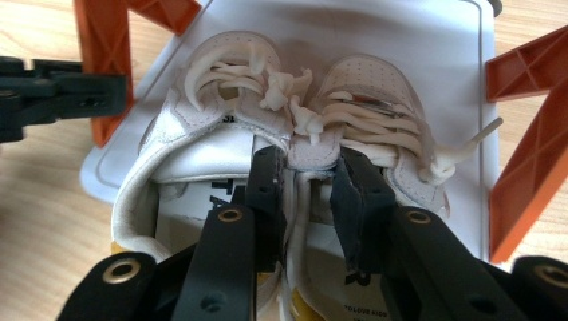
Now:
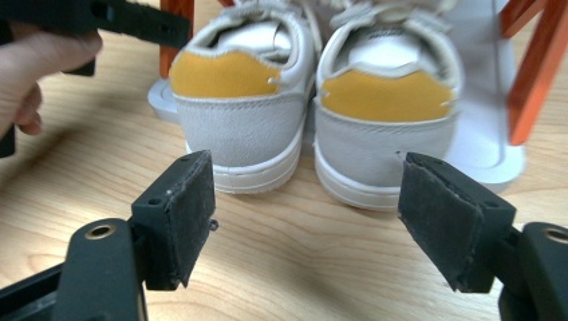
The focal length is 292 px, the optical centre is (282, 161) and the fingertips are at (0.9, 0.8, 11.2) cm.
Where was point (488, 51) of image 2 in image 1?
[471, 116]
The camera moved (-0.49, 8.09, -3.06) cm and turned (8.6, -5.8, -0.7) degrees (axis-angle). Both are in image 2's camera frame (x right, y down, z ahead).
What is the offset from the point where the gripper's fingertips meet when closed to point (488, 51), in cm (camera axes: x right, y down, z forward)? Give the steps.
In image 1: (471, 116)
Lens distortion: small
With the camera's turn undone = (471, 116) rotated by (-8.6, 5.8, 0.7) degrees = (514, 161)
Disparity in y = 161 - 51 = 110 px
Pixels from centre = 161 - 161 = 0 px
Depth = (focal length × move down - pixels from centre × move ahead) / disparity = (292 × 8.09 - 0 × (-3.06)) / 110 = (2362.28 - 0) / 110 = 2362.28 / 110 = 21.5 cm
Right of the camera ≈ 15.3 cm
Down from the camera ≈ -8.2 cm
Offset = (right, down, depth) - fingertips = (15.3, -8.2, 21.5) - (0.9, 0.8, 11.2) = (14.4, -9.0, 10.3) cm
Between the fingers? no
